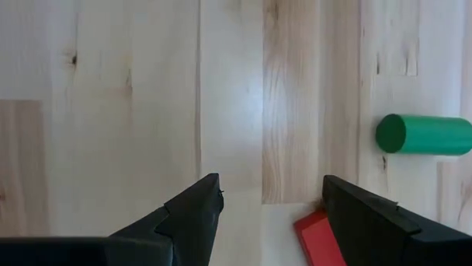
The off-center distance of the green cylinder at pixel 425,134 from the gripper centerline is 113mm right.
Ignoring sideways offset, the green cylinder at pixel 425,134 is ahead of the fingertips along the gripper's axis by 71mm.
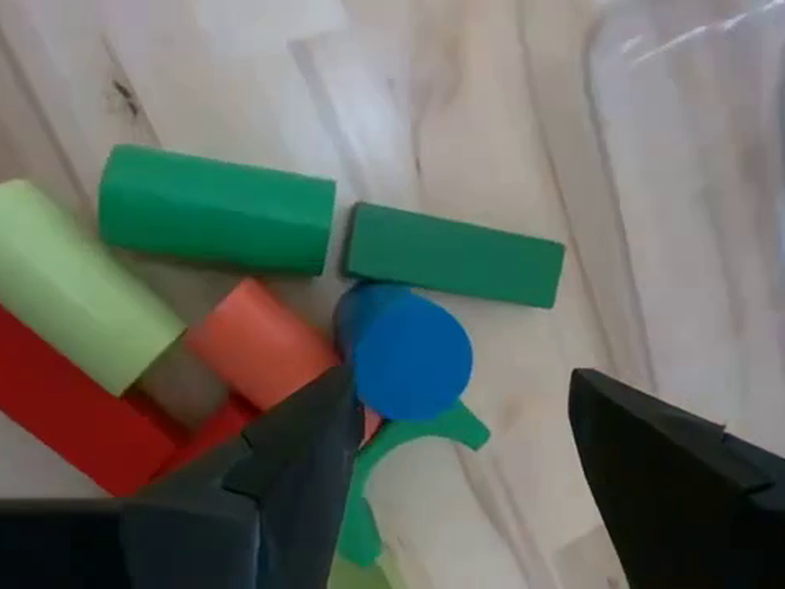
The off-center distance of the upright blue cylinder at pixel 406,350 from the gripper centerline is 14mm left.
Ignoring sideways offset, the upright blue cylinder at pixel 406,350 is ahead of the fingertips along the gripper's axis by 19mm.
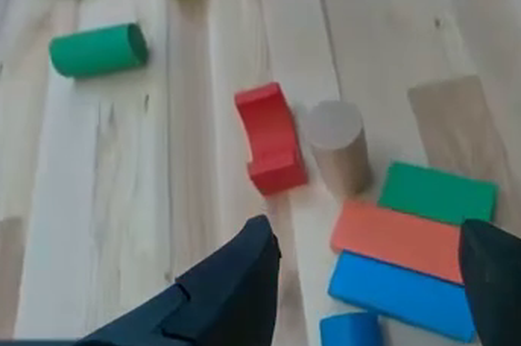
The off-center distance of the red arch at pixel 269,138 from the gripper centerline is 45mm left.
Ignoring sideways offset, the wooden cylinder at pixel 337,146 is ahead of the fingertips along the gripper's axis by 136mm.
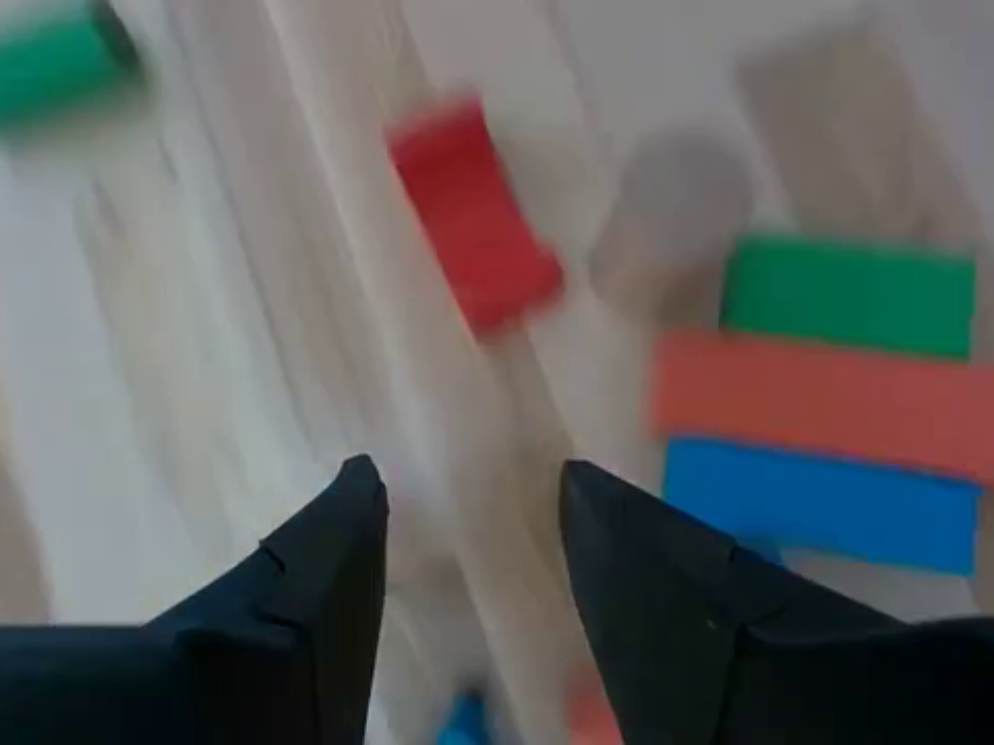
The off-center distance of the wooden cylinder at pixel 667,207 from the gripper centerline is 47mm right.
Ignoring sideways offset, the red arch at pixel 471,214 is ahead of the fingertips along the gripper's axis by 115mm.
